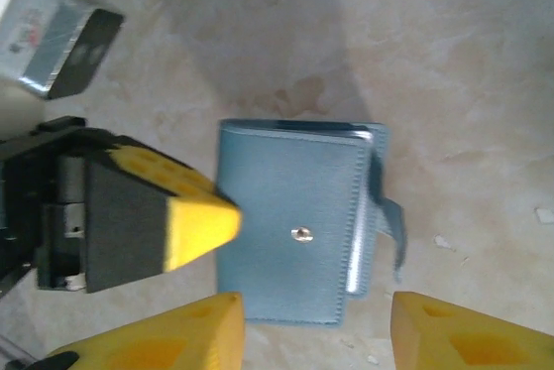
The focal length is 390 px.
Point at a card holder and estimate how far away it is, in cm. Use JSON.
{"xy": [290, 219], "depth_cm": 18.7}
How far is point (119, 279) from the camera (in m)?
0.17
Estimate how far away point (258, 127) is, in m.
0.18
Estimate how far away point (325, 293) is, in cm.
19.7
